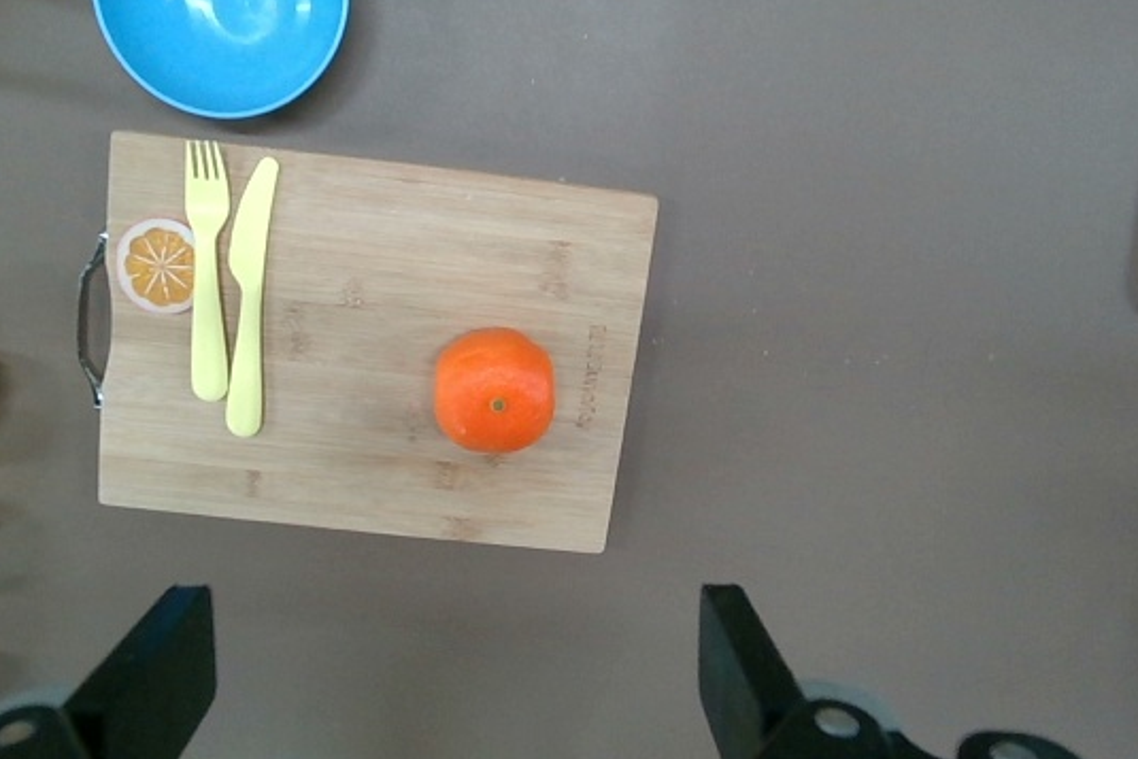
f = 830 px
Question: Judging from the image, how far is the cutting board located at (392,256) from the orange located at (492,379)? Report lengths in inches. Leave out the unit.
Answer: 4.1

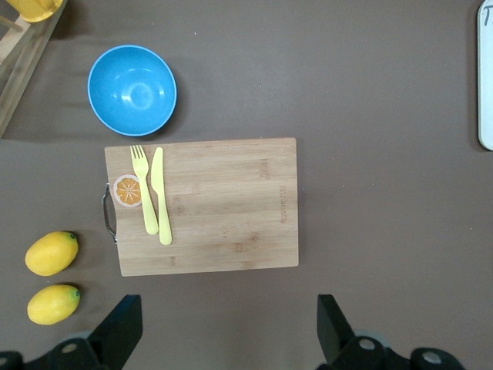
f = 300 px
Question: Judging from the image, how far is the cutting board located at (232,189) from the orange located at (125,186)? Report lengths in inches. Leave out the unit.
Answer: 7.2

